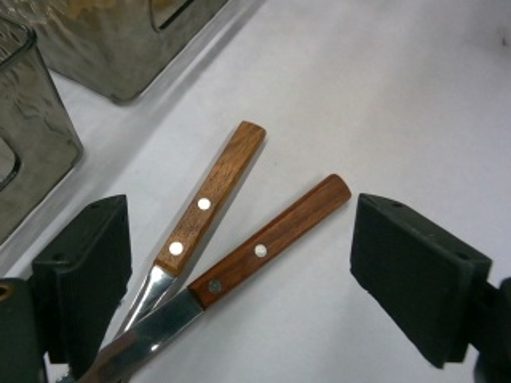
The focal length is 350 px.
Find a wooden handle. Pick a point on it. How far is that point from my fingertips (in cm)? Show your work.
Where the fingertips would meet: at (243, 215), depth ≈ 11.4 cm
Wooden handle: at (320, 201), depth ≈ 17.7 cm
Forward = object depth - fingertip depth = 17.7 - 11.4 = 6.3 cm
Right of the fingertips ≈ 4.5 cm
Down from the fingertips ≈ -0.2 cm
Distance = √(forward² + right² + down²) = √(6.3² + 4.5² + (-0.2)²) = 7.7 cm
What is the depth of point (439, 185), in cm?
19.6
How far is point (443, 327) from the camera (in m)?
0.068
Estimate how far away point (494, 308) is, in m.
0.062
